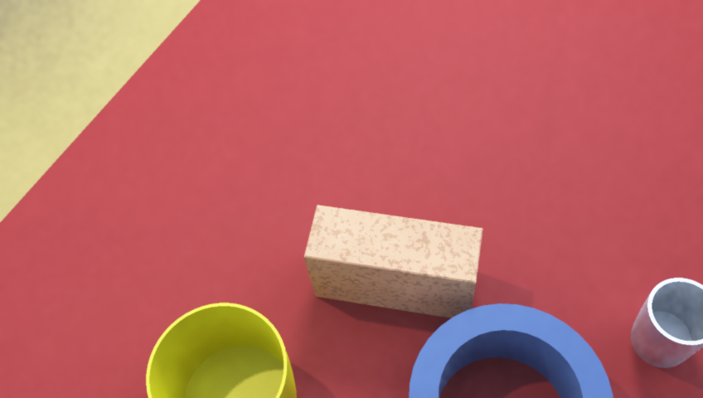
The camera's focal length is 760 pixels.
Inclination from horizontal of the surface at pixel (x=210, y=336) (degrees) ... 87
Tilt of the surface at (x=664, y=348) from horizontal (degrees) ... 88
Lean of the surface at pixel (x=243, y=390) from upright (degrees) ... 90
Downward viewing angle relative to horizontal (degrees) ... 60
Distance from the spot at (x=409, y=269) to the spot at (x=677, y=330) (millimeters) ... 170
